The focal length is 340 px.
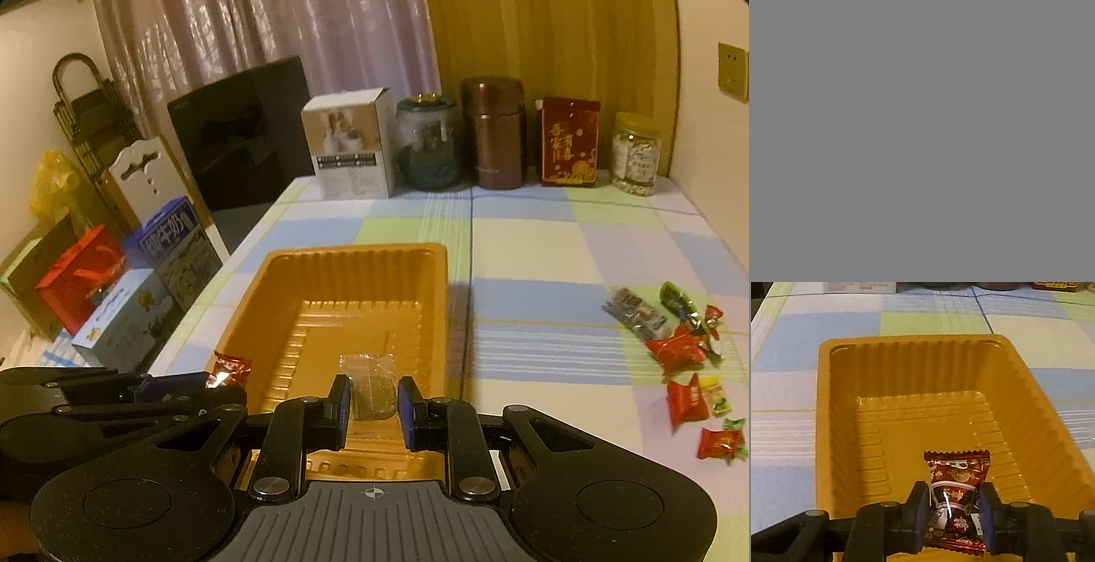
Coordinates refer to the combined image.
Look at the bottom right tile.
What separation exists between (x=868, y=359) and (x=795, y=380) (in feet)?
0.356

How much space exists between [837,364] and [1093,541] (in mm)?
311

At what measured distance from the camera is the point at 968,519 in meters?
0.143

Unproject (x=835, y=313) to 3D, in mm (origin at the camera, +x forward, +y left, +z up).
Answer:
(511, 143, 171)

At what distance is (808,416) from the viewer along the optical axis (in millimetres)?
359

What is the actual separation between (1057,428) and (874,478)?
0.173 m

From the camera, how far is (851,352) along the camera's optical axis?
1.144 ft

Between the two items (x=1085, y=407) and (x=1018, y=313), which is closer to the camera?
(x=1085, y=407)

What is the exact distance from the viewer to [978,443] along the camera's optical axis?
35.0 centimetres

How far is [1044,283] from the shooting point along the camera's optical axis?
2.026 ft

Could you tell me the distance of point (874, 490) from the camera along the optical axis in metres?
0.303

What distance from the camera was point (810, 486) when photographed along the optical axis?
299 mm

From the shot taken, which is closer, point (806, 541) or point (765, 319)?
point (806, 541)

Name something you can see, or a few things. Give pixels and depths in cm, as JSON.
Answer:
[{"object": "red candy", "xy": [957, 498], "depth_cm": 15.0}]

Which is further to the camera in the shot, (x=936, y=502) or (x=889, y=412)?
(x=889, y=412)

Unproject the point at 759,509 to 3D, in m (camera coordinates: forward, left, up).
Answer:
(0.277, 0.150, -0.079)

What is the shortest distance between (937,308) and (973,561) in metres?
0.419

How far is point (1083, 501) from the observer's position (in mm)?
245
